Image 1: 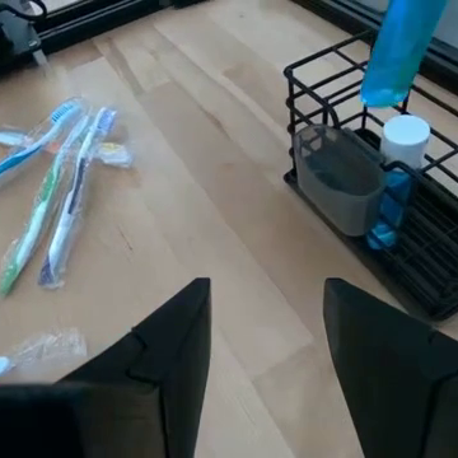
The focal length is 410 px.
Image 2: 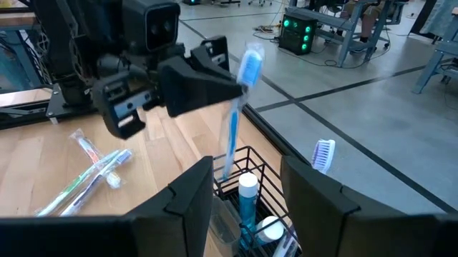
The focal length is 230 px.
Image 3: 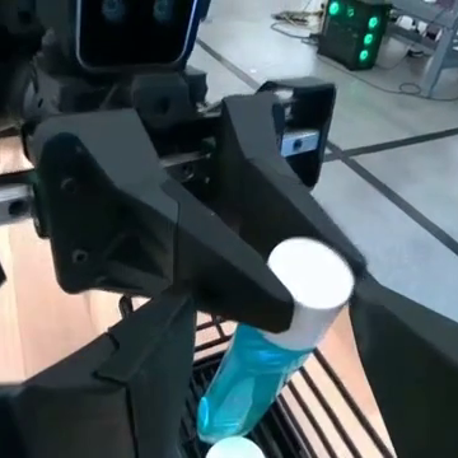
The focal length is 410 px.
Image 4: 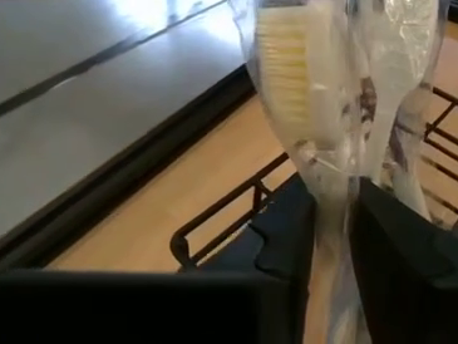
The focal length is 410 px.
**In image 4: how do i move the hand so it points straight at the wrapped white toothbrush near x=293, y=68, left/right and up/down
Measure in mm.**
left 10, up 34

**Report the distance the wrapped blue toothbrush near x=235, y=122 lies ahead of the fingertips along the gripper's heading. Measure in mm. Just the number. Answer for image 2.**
130

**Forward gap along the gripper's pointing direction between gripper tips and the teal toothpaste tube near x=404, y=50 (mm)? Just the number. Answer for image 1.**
107

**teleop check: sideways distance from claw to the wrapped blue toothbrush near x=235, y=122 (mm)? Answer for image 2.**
left 3

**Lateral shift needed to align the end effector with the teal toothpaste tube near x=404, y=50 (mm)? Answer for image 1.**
right 67

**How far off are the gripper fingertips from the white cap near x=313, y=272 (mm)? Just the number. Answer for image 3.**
12

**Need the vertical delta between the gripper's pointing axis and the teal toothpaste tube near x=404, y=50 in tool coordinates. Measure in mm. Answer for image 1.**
up 65

